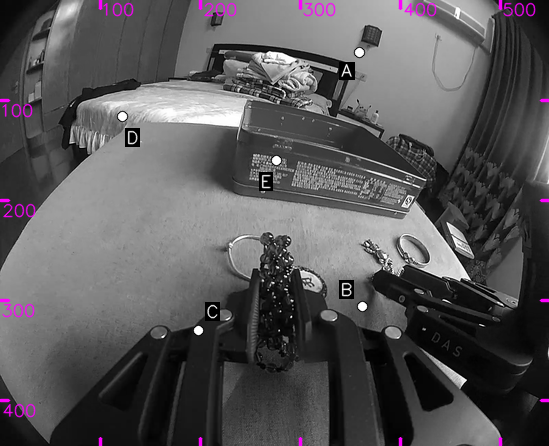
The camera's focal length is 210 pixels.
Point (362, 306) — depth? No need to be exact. 14 cm
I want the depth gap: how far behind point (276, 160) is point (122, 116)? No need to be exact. 42 cm
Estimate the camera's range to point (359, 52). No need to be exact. 157 cm
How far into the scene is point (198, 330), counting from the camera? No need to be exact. 6 cm
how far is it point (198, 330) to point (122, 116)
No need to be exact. 95 cm
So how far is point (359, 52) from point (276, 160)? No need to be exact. 244 cm
